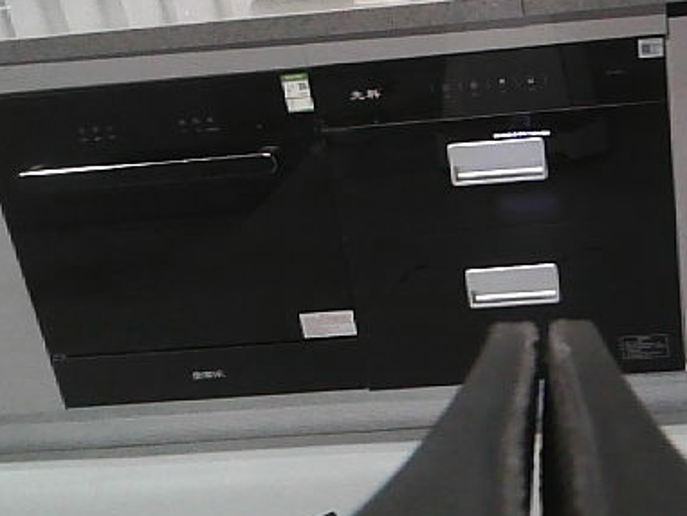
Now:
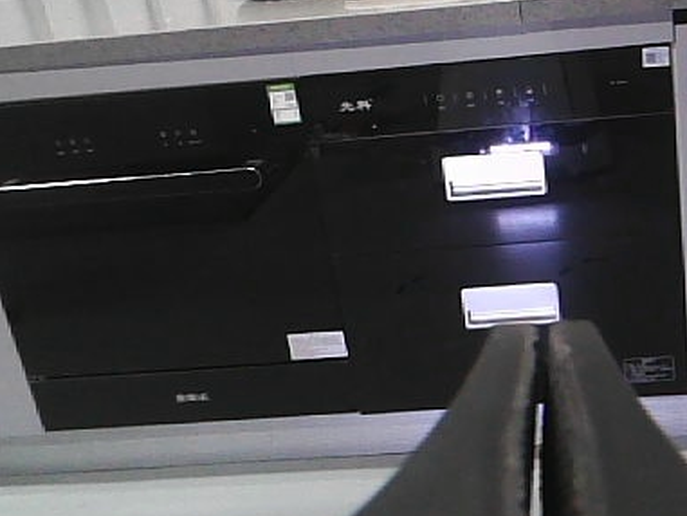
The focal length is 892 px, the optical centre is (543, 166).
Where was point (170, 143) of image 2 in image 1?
[188, 131]
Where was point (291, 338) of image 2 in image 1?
[302, 317]
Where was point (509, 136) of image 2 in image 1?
[511, 123]
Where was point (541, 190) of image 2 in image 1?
[542, 175]
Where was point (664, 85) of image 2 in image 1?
[658, 75]
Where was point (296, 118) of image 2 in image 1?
[309, 106]
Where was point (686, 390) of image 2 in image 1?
[680, 367]
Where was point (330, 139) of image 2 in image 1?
[342, 127]
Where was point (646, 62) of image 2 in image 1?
[641, 53]
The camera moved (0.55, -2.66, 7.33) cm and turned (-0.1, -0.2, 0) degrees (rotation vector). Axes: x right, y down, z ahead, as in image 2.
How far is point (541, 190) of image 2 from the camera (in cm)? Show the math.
Same point in image 1: (542, 175)
Lens distortion: small
With the camera's turn undone = (542, 175) rotated by (0.1, 0.2, 0) degrees = (545, 173)
Disparity in y = 173 - 190 = -17 px
Pixels from centre = 173 - 166 = 7 px
Depth = (focal length * move down - pixels from centre * move ahead) / disparity = (892 * (-2.66) - 7 * 7.33) / (-17) = (-2372.72 - 51.31) / (-17) = -2424.03 / (-17) = 142.6 cm
